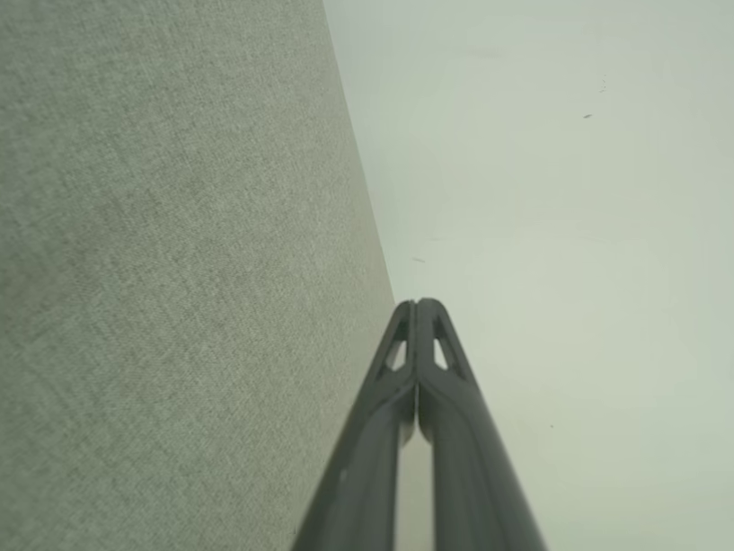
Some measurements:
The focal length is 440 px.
**Tell me the distance from the viewpoint to the surface at (13, 259). Answer in m.**
Close to 0.142 metres.

**what depth is the surface at (3, 490) at
Answer in m.**
The camera is 0.131 metres from the surface at (3, 490).

**So how far is the surface at (13, 259) from the surface at (3, 490), in m?**
It's about 0.070 metres.

**The surface at (116, 378) is how far from the surface at (26, 512), in m?**
About 0.049 metres apart.

**Range to the surface at (3, 14), in m?**
That's 0.147 metres.

**At what distance from the camera does the surface at (672, 103) appear, in m?**
Around 0.439 metres.

**Could you check if the surface at (26, 512) is closer to the camera than 0.095 metres?**
Nope

